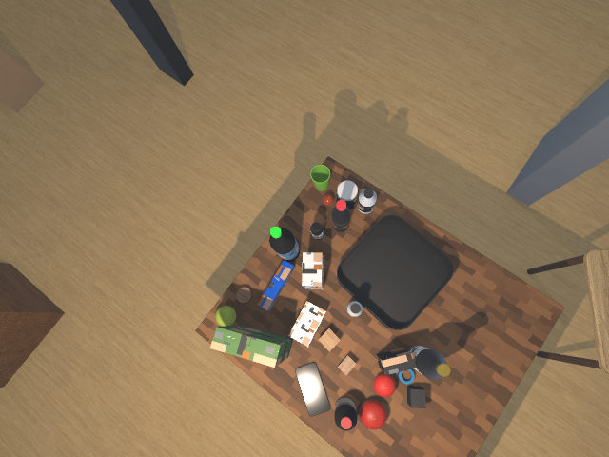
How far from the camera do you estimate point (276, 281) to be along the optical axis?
4.068 feet

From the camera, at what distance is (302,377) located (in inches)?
47.14

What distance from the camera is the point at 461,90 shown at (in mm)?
2055

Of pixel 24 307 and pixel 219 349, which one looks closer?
pixel 219 349

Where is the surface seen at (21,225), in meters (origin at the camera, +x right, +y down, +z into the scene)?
(-1.611, -0.019, 2.105)

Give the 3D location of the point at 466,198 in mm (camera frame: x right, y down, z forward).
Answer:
(838, -155, 1911)

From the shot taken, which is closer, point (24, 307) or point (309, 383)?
point (309, 383)

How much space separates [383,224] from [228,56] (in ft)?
5.187

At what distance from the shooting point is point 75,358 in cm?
189.8

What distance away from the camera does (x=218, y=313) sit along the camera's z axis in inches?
47.97

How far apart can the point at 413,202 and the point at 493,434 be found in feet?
3.695

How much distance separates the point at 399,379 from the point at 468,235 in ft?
3.193

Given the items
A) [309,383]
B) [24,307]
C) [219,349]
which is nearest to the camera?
[219,349]

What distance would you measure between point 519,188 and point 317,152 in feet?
3.367

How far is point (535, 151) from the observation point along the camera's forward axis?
1889 millimetres

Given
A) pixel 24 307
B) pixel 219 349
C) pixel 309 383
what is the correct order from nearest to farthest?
pixel 219 349, pixel 309 383, pixel 24 307

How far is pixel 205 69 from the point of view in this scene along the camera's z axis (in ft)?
7.348

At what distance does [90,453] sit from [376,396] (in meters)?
1.504

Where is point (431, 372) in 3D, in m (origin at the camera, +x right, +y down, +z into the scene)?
(0.332, 0.377, 0.967)

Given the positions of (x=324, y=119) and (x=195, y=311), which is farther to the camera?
(x=324, y=119)

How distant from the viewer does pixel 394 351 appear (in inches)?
45.60

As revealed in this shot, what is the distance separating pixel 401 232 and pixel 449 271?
0.203 metres

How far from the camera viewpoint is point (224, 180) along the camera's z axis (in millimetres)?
2057
